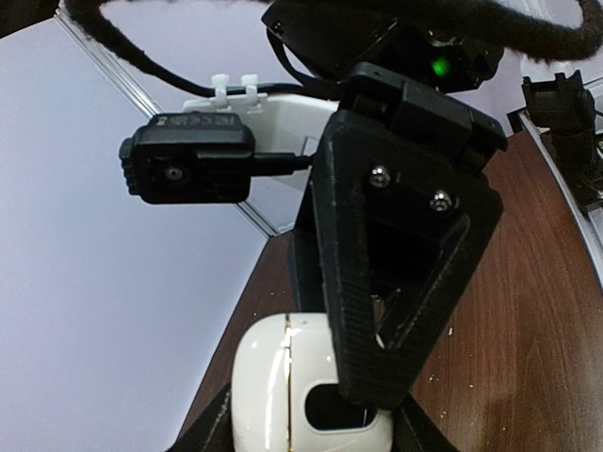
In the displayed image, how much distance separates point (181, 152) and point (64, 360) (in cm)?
58.9

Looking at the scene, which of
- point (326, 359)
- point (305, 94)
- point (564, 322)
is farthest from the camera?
point (564, 322)

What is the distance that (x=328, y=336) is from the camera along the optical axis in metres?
0.080

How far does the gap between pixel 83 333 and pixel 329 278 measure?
0.624 m

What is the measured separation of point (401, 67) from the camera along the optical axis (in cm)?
16.7

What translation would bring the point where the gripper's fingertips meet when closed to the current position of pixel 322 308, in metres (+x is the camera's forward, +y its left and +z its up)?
(0.020, -0.004, 0.027)

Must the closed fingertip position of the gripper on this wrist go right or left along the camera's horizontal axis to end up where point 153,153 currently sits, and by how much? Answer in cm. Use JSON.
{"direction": "left", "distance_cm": 6.0}

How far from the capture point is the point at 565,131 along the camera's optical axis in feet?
0.971

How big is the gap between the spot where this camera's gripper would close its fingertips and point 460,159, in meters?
0.097

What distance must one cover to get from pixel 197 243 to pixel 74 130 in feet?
1.382

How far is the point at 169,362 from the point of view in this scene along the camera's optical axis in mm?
597

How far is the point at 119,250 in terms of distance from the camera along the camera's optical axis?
0.600 metres

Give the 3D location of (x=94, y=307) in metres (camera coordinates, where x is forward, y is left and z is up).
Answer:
(0.522, 0.428, -0.143)

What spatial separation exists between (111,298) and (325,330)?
0.635 meters

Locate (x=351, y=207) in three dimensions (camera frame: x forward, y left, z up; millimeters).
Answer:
(86, -11, 8)

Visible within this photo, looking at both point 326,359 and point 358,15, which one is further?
point 358,15

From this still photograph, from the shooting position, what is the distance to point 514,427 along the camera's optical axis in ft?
0.701

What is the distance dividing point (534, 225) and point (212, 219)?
72.6 cm

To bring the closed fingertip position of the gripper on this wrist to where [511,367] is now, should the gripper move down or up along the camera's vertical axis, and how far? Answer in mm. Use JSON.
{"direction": "down", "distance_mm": 81}

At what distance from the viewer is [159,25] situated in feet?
1.886

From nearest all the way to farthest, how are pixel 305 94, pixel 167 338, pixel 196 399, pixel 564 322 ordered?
pixel 305 94, pixel 564 322, pixel 196 399, pixel 167 338

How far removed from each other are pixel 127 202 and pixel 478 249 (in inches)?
28.83

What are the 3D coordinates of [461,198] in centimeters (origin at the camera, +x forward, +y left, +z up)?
(9.3, -4.8, 1.2)

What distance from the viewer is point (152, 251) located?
0.657 m

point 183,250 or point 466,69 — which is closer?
point 466,69

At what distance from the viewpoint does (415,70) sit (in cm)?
17.1

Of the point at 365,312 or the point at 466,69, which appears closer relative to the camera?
the point at 365,312
